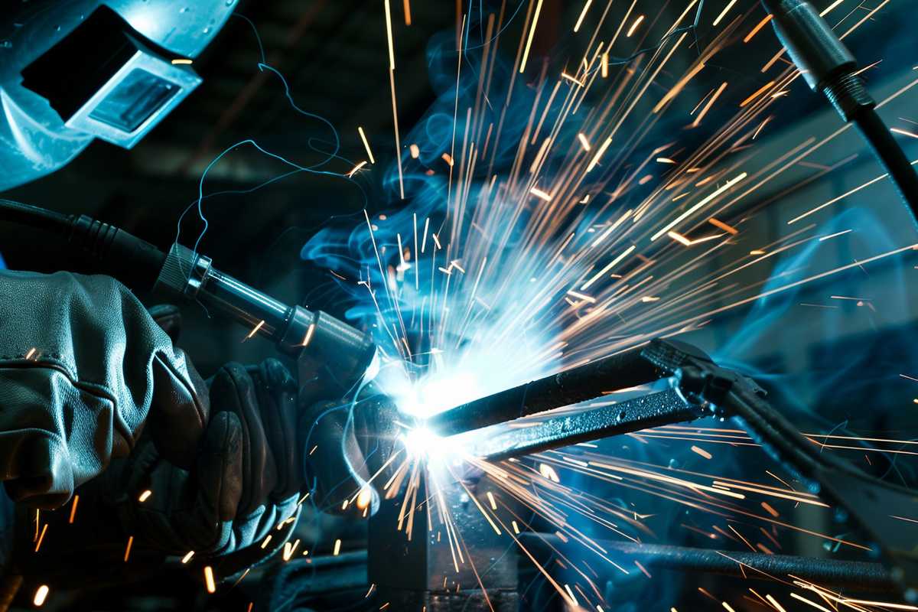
Depth to the metal workpiece located at (740, 564), please.
A. 33.2 centimetres B. 70.5 centimetres
-> B
